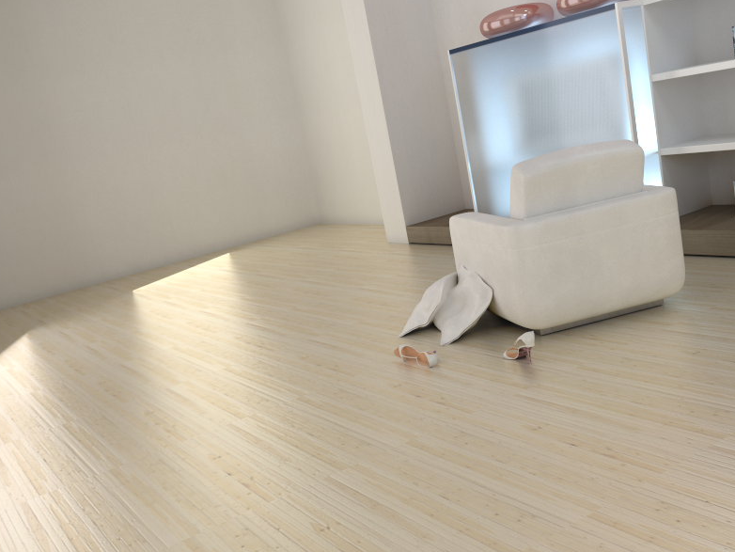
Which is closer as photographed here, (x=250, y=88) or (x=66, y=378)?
(x=66, y=378)

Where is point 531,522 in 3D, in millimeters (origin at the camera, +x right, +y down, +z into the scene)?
(468, 703, 2374)

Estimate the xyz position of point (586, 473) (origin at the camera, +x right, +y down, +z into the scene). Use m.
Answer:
(0.68, 0.62, 2.60)

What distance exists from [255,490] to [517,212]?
192 centimetres

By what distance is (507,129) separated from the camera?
619 cm

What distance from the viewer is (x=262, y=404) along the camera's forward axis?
12.7 ft

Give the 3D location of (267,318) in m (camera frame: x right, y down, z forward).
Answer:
(-0.69, 0.29, 5.70)

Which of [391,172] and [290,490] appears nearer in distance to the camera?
[290,490]

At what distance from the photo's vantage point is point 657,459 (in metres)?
2.61

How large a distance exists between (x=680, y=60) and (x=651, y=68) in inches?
10.8

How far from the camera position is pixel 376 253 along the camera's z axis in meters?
7.45

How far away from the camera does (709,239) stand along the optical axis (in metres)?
4.95

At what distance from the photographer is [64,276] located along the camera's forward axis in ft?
29.3

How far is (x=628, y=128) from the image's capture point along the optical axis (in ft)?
17.3

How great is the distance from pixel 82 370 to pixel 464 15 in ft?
14.4

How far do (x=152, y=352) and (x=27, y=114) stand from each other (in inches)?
176

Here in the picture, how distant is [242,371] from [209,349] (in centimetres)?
72

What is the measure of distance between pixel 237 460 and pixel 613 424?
1428mm

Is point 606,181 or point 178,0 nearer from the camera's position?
point 606,181

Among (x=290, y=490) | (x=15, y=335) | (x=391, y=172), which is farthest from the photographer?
(x=391, y=172)

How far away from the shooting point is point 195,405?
406cm

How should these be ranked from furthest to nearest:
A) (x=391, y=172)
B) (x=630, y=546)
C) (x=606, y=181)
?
1. (x=391, y=172)
2. (x=606, y=181)
3. (x=630, y=546)

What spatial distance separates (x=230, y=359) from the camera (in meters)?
4.80
